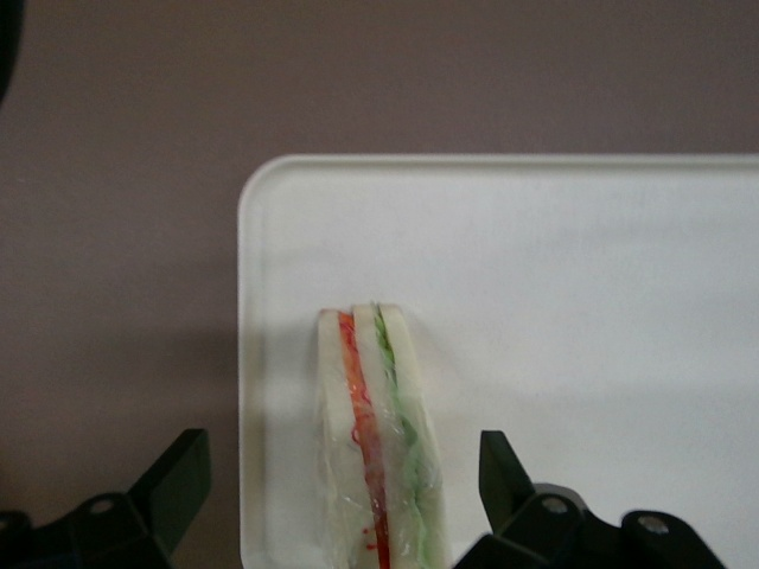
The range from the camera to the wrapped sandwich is 0.187 m.
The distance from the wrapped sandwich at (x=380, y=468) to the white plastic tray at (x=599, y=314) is 0.158 m.
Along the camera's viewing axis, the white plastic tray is 0.263 m out.
